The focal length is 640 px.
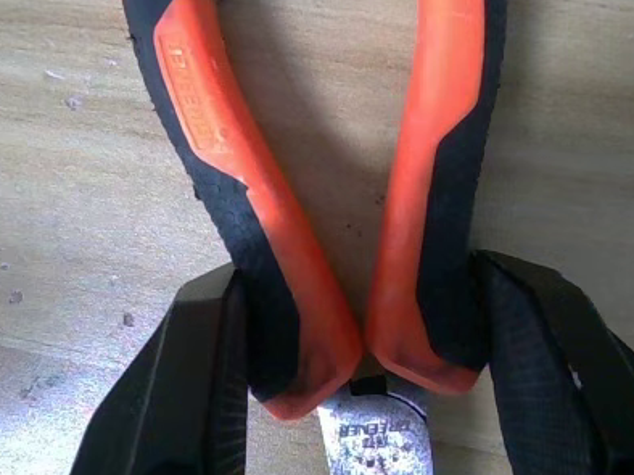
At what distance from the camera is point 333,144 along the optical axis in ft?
0.343

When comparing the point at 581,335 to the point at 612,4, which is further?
the point at 612,4

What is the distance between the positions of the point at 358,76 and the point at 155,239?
0.144 feet

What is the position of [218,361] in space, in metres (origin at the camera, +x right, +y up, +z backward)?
(-0.011, -0.014, -0.073)

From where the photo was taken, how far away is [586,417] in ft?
0.217

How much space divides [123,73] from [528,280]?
2.89 inches

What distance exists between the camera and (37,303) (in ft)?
0.361

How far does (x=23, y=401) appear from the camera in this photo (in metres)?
0.111

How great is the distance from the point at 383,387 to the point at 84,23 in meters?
0.078

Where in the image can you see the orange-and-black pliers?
(235, 128)

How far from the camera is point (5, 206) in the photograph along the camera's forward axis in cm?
10.9

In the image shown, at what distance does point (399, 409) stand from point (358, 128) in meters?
0.045

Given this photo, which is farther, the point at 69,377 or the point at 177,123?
the point at 69,377

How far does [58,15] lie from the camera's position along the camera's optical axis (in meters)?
0.107

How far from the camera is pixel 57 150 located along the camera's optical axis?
0.108 m

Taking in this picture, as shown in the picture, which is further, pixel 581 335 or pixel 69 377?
pixel 69 377

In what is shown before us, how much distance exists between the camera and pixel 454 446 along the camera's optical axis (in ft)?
0.345

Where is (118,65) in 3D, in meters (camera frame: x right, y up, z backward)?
(-0.034, 0.030, -0.107)
